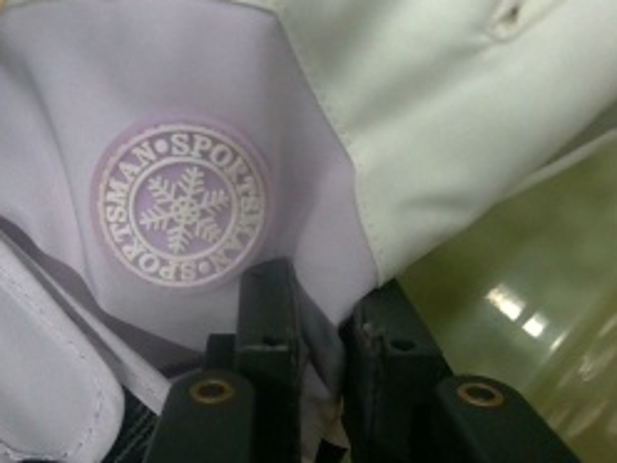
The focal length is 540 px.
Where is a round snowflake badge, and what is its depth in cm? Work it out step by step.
Location: (182, 205)
Edges: (95, 205), (264, 205)
Apparent size = 264 - 95 = 169 px
Real size ≈ 2.9 cm
Depth = focal length × real size / apparent size = 540 × 2.9 / 169 = 9.3 cm
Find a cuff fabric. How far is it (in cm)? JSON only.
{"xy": [322, 347], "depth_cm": 9.6}
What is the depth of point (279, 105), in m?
0.089
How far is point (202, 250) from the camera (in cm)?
9.4
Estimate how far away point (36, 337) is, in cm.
8.2
